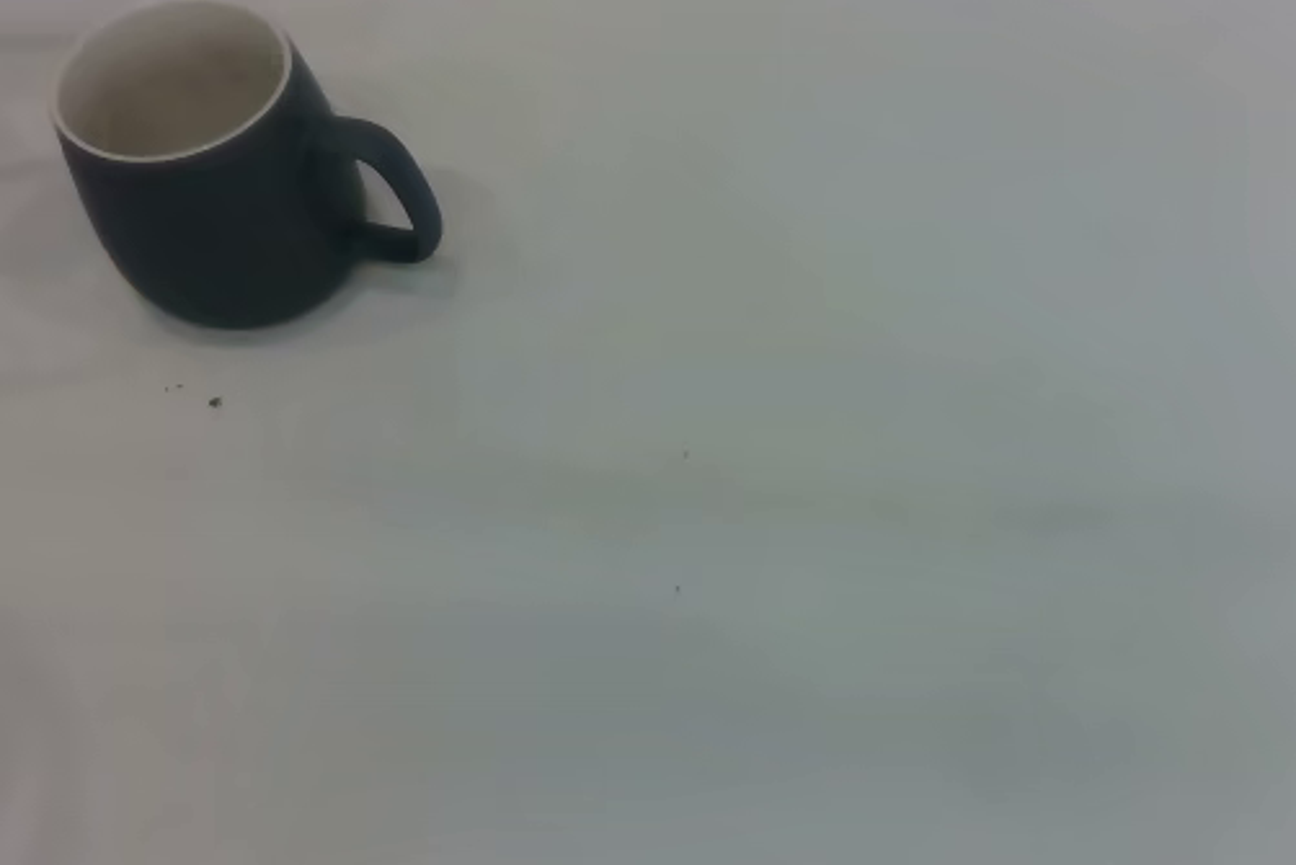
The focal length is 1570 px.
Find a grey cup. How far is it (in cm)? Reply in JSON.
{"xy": [194, 179], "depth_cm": 52.1}
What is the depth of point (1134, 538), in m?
0.54
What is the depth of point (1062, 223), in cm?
60.7
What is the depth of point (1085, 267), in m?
0.60
